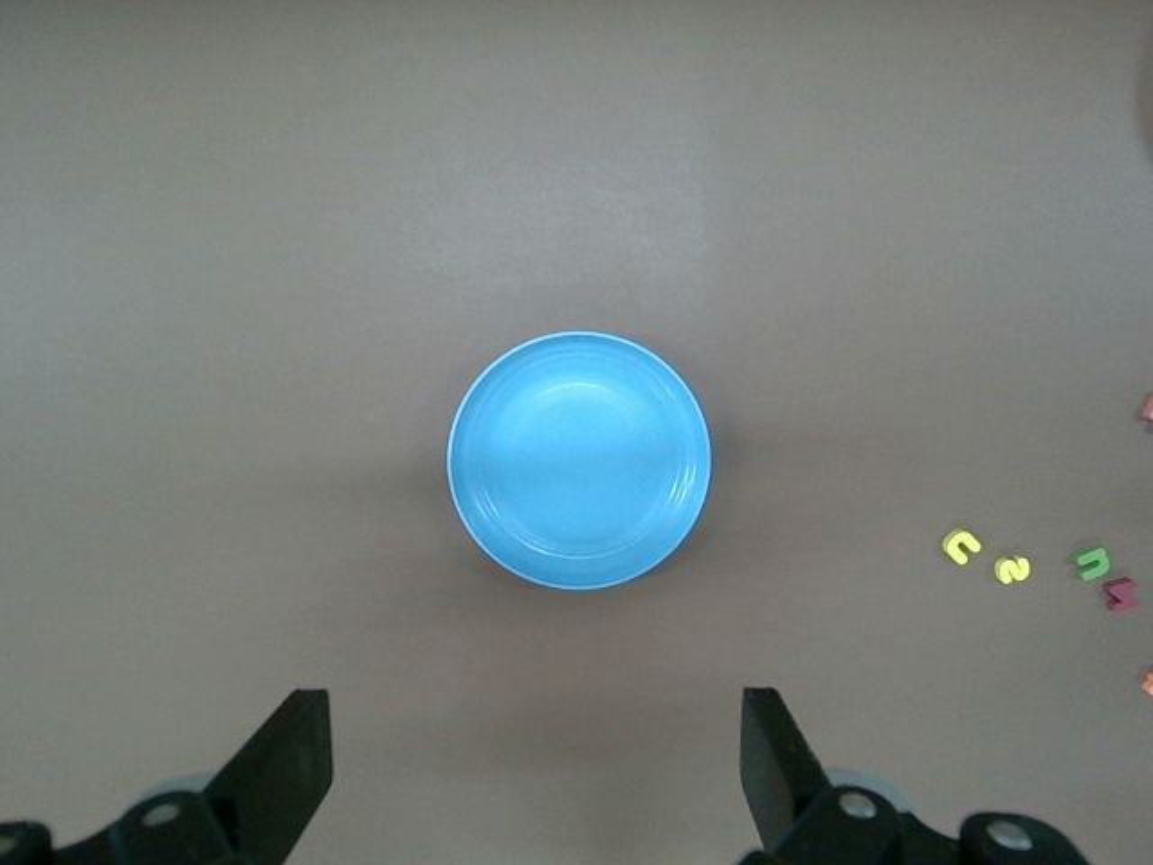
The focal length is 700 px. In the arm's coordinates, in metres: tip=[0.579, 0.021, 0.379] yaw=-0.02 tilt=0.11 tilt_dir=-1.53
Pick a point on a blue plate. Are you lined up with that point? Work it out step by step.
Blue plate: at (579, 442)
Where the gripper would land: (565, 426)
Gap right in the image ≈ 0.010 m
Gap up in the image ≈ -0.013 m
Image right, in the arm's axes = (cos(yaw), sin(yaw)) = (cos(-0.02), sin(-0.02)) = (1.000, -0.020)
Image up, in the arm's axes = (-sin(yaw), cos(yaw)) = (0.020, 1.000)
Move = gap right × image right + gap up × image up = 0.010 × (1.000, -0.020) + (-0.013) × (0.020, 1.000) = (0.010, -0.013) m
New position = tip + move = (0.579, 0.021) + (0.010, -0.013) = (0.589, 0.008) m
Distance to move = √(0.010² + (-0.013)²) = 0.016 m
Lined up (within 0.02 m)? 0.016 < 0.02, so yes
